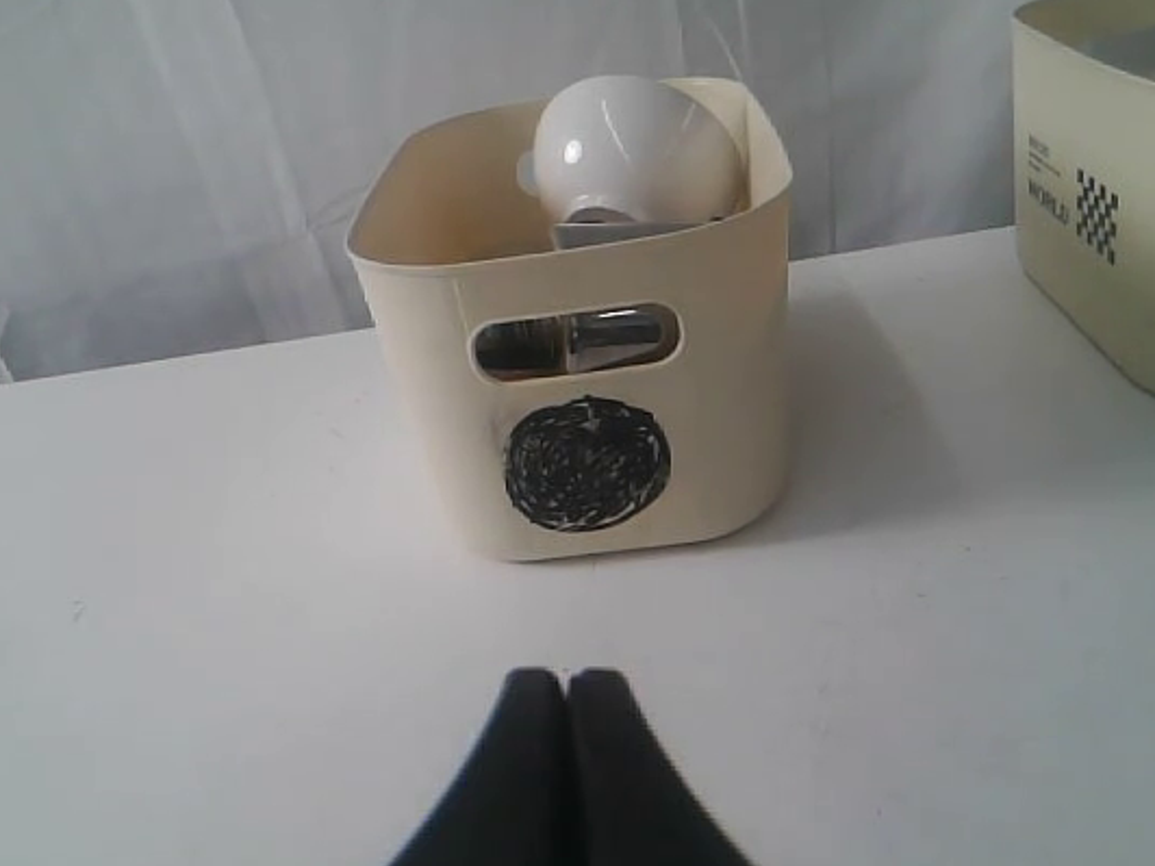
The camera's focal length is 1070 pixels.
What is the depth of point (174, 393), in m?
0.692
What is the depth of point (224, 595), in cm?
48.1
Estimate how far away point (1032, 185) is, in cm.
57.2
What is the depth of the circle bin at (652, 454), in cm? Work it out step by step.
True span ≈ 15.4 cm
Edge pixels: (387, 357), (784, 295)
Span in pixels = √((784 − 387)² + (357 − 295)²) = 402 px
Depth = focal length × true span / span in pixels = 1070 × 15.4 / 402 = 41.0 cm
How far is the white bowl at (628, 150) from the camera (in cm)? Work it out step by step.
True span ≈ 10.1 cm
Edge pixels: (535, 149), (737, 149)
Span in pixels = 737 − 535 = 202 px
Depth = focal length × true span / span in pixels = 1070 × 10.1 / 202 = 53.5 cm
